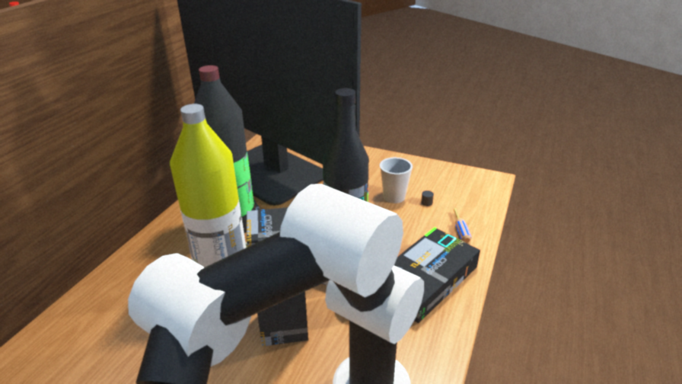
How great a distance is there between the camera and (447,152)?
2622 mm

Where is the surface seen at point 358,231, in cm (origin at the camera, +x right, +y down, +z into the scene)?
(1.4, 3.2, 40.4)

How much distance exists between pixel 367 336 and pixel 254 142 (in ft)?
2.60

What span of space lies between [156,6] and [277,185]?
1.553 feet

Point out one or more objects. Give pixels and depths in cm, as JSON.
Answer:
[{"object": "cap", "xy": [427, 198], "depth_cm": 101.1}, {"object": "box", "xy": [438, 266], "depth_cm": 81.4}, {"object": "screwdriver", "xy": [462, 228], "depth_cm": 93.1}, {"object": "cup", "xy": [395, 180], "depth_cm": 99.3}]

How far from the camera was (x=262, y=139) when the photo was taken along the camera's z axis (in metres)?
1.11

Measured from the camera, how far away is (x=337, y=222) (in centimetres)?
41.4

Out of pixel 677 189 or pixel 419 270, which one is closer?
pixel 419 270

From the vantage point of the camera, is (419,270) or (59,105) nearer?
(419,270)

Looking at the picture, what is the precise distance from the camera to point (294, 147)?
1.02 m

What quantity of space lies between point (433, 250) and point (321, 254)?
466mm

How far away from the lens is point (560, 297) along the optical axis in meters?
1.76

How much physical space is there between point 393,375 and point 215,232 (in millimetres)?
328

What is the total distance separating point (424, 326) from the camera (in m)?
0.76

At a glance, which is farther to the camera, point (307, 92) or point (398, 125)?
point (398, 125)

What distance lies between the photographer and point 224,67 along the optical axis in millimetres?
1071

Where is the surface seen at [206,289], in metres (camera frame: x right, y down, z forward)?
(-0.116, 0.084, 0.433)

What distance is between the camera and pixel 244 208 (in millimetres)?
929
